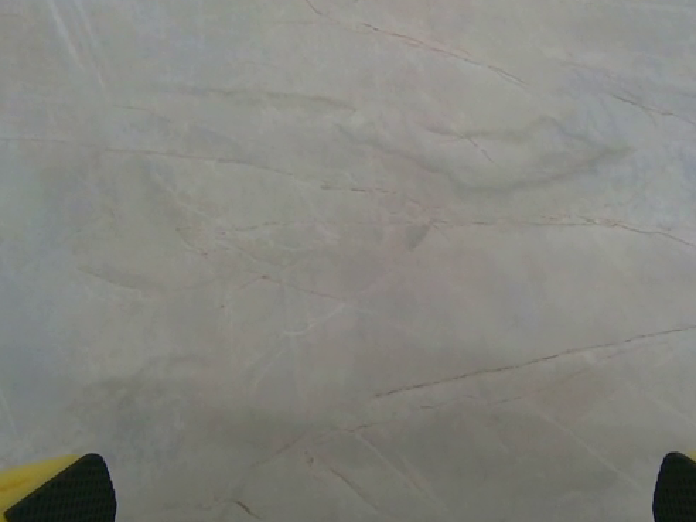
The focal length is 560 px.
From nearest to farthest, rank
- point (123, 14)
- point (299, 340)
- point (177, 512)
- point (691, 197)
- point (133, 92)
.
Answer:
point (177, 512) → point (299, 340) → point (691, 197) → point (133, 92) → point (123, 14)

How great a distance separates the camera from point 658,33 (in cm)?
22.6

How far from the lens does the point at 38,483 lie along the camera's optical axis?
3.15 inches

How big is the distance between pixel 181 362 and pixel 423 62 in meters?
0.144

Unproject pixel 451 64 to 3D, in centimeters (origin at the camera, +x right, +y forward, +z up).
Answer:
(4.1, 21.6, 7.7)

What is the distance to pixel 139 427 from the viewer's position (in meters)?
0.137

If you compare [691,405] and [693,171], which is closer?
[691,405]

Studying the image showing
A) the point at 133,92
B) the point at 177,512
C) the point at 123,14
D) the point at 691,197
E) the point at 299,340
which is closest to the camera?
the point at 177,512

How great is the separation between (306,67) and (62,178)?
0.095 m

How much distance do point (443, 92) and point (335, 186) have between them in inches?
2.38

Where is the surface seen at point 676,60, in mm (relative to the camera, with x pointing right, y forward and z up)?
(132, 216, 81)

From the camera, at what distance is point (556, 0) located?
0.240m

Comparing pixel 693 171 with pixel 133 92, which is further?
pixel 133 92

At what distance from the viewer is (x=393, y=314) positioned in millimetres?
153

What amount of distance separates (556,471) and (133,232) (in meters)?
0.135

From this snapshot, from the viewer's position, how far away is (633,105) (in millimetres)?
201

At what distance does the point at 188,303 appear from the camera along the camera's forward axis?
0.156 m

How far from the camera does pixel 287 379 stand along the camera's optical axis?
5.62 inches

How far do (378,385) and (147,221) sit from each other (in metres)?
0.088

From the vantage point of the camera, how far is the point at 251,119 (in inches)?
7.84

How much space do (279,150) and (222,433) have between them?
0.096m

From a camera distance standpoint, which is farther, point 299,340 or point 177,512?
point 299,340

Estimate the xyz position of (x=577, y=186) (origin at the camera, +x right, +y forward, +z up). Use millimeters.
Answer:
(76, 179, 25)
